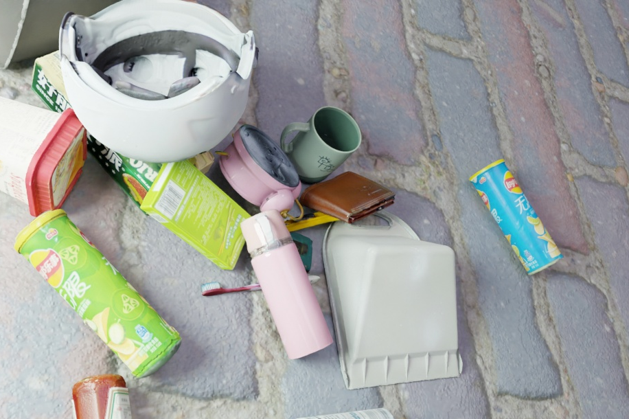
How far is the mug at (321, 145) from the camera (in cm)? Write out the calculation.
Edges: (291, 161), (355, 121)
Actual span across the view ≈ 11.7 cm
Span in the image = √((355 - 291)² + (161 - 121)²) = 75 px
Focal length ≈ 630 px
Distance from the camera = focal length × actual span / span in the image = 630 × 11.7 / 75 = 98.3 cm
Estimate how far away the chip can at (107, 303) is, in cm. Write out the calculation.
Edges: (31, 222), (165, 363)
Actual span across the view ≈ 23.0 cm
Span in the image = √((165 - 31)² + (363 - 222)²) = 195 px
Distance from the camera = focal length × actual span / span in the image = 630 × 23.0 / 195 = 74.3 cm
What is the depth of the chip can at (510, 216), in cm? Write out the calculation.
Edges: (485, 166), (548, 267)
Actual span across the view ≈ 21.8 cm
Span in the image = √((548 - 485)² + (267 - 166)²) = 119 px
Distance from the camera = focal length × actual span / span in the image = 630 × 21.8 / 119 = 115.4 cm
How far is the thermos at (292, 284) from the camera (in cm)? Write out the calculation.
Edges: (258, 213), (314, 353)
Actual span across the view ≈ 20.2 cm
Span in the image = √((314 - 258)² + (353 - 213)²) = 151 px
Distance from the camera = focal length × actual span / span in the image = 630 × 20.2 / 151 = 84.3 cm
